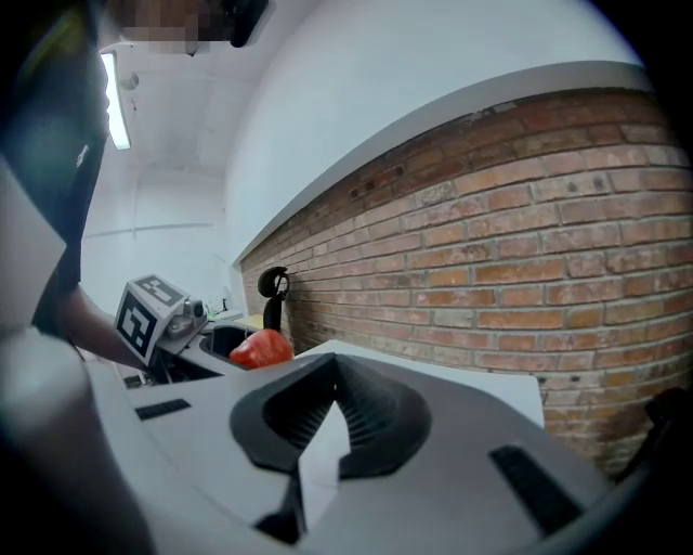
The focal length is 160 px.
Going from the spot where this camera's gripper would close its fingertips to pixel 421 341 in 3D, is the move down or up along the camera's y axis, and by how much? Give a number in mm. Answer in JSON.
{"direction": "down", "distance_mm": 154}

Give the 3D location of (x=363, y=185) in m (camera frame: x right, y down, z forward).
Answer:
(0.071, -0.325, 0.547)

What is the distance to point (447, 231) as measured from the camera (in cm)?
38.3

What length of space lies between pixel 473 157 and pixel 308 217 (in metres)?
0.719

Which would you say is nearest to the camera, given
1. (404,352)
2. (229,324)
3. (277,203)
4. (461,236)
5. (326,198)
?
(229,324)

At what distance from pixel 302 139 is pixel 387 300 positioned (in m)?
0.716

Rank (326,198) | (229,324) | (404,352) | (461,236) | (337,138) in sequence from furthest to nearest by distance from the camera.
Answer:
1. (326,198)
2. (404,352)
3. (337,138)
4. (461,236)
5. (229,324)

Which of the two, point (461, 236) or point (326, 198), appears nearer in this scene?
point (461, 236)

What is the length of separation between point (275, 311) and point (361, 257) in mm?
488

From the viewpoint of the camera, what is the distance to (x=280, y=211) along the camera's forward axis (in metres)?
0.747

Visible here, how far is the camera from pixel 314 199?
0.749 meters

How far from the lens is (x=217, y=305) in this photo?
1.896 m

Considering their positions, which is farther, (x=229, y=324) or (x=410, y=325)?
(x=410, y=325)

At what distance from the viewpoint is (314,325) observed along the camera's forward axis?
0.876m

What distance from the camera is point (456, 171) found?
0.335 m

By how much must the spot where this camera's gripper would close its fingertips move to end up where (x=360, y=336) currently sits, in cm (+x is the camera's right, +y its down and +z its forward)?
(7.4, 19.6, 54.3)

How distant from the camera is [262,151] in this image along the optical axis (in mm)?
859

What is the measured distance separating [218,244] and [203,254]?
0.850ft

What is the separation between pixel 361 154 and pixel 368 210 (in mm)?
187

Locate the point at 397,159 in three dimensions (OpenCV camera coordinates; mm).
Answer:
(170, -364, 439)

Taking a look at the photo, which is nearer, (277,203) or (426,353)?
(426,353)

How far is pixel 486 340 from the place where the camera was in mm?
331

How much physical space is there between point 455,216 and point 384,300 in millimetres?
337

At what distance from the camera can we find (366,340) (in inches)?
24.67

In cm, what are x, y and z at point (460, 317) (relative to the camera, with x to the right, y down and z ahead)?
(31.5, 11.0, 38.0)

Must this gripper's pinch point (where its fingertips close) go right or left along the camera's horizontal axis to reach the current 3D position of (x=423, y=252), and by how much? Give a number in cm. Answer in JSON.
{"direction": "right", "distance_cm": 23.5}

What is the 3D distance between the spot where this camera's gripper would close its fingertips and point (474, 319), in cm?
43.1
